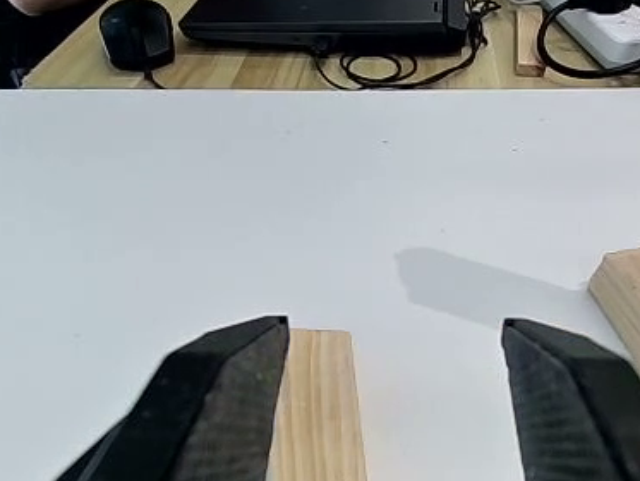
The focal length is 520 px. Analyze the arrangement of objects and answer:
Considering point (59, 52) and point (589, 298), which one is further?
point (59, 52)

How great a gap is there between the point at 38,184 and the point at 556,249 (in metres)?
0.328

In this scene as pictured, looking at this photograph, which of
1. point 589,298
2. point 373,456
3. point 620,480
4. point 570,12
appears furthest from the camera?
point 570,12

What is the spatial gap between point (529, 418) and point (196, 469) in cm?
5.2

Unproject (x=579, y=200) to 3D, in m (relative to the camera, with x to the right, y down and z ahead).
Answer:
(0.159, -0.026, 0.308)

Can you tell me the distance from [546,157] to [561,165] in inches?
0.51

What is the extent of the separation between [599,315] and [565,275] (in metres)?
0.030

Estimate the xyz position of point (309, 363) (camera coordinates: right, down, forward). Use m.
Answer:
(-0.005, 0.052, 0.219)

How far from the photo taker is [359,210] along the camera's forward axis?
1.064 feet

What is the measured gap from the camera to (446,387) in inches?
8.82

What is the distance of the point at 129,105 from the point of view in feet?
1.462

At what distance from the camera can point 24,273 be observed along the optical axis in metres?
0.314

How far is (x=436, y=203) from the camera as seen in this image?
1.052 feet

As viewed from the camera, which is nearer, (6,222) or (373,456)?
(373,456)

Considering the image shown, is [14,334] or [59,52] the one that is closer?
[14,334]

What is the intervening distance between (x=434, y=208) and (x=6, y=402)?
0.240 meters

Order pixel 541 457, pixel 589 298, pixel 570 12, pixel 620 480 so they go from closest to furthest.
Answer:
pixel 620 480 → pixel 541 457 → pixel 589 298 → pixel 570 12

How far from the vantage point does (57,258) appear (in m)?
0.320

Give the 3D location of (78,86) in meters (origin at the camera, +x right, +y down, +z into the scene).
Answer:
(-0.196, -0.123, 0.492)

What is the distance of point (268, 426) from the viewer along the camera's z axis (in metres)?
0.088

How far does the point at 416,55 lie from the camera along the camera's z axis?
490mm

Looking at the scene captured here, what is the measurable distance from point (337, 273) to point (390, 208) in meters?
0.063

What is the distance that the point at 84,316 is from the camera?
0.284 metres
